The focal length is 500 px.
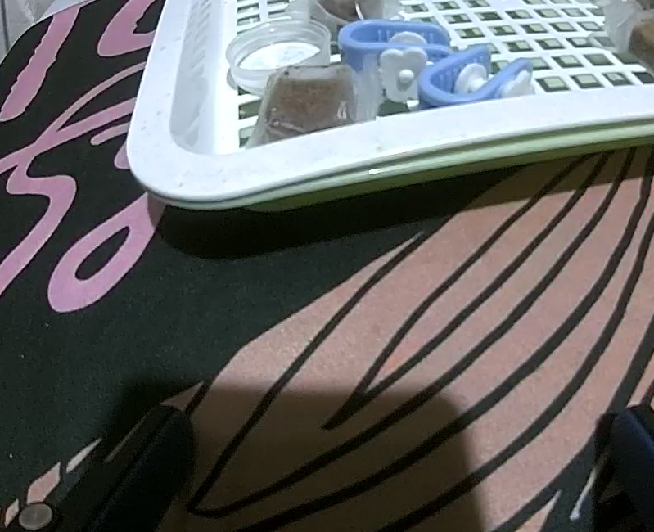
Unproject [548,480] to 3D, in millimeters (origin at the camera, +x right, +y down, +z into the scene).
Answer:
(50, 50, 100)

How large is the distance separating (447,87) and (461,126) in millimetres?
34

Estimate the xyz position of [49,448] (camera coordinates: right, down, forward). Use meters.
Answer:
(-0.080, 0.050, 0.120)

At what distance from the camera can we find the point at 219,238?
15.6 centimetres

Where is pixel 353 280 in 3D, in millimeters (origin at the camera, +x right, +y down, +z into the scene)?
(7, 4, 141)

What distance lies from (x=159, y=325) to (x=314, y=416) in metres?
0.05

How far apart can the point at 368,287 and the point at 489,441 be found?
0.05 meters

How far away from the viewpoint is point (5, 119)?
0.749 feet

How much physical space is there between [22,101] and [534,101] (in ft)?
0.86

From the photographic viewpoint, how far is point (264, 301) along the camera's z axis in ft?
0.46

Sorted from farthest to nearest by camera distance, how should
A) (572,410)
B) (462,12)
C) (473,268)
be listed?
(462,12) > (473,268) > (572,410)

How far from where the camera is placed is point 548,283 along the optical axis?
0.431 ft

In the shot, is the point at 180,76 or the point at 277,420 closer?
the point at 277,420

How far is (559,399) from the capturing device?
0.11 m

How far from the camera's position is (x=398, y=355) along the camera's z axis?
125mm

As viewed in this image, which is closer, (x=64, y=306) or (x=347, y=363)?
(x=347, y=363)

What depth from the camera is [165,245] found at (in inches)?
6.19

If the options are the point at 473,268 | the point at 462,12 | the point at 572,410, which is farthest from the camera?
the point at 462,12

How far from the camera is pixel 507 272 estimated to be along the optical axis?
0.444 feet

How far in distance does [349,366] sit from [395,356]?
0.01 metres

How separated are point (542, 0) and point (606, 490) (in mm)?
229

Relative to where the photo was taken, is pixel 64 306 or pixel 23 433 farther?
pixel 64 306

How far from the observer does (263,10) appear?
0.23 meters
